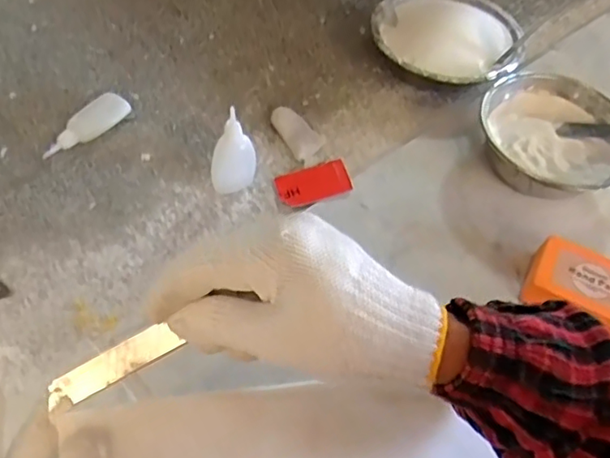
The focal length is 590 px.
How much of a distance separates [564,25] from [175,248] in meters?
0.592

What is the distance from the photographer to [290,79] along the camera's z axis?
683mm

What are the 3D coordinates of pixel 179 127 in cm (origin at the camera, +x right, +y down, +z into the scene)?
(-13.4, -10.8, 62.1)

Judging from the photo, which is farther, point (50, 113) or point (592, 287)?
point (50, 113)

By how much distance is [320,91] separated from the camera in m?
0.677

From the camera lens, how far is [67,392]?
0.964 feet

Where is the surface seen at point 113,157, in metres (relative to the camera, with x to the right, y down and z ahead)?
(-0.195, -0.073, 0.589)

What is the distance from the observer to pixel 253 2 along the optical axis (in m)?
0.757

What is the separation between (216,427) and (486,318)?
161 mm

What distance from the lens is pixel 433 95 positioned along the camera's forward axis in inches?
26.96

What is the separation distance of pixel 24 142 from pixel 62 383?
0.370 meters

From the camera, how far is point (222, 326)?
0.288 metres

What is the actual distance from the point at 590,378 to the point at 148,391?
1.013 feet

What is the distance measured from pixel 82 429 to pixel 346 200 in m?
0.346

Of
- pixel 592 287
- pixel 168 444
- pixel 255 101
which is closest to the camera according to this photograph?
pixel 168 444

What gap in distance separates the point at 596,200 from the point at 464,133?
146 millimetres

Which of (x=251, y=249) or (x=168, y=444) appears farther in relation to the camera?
(x=168, y=444)

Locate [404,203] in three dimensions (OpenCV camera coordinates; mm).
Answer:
(94, -25, 574)

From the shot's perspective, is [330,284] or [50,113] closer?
[330,284]

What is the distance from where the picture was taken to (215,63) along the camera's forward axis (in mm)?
681

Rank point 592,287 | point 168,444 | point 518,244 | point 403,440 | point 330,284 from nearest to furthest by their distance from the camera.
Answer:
point 330,284 < point 168,444 < point 403,440 < point 592,287 < point 518,244

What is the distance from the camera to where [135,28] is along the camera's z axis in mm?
703

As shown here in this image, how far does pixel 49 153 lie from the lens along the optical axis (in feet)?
1.877
